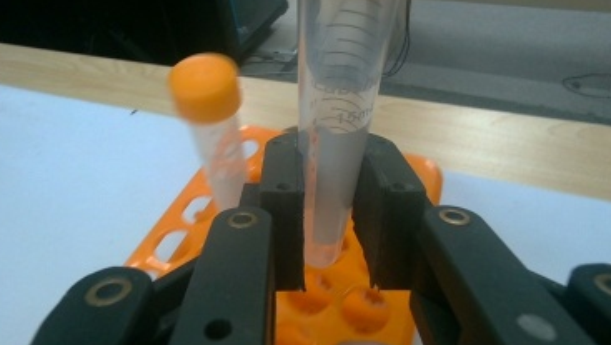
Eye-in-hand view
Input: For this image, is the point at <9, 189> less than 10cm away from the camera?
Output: No.
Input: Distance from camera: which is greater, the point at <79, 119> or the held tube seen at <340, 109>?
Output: point at <79, 119>
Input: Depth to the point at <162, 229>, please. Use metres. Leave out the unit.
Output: 0.173
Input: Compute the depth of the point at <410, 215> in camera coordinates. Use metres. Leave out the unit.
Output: 0.081
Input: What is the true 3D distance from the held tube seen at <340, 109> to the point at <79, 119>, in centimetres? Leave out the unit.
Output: 33.8
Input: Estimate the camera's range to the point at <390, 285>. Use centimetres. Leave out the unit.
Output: 8.8
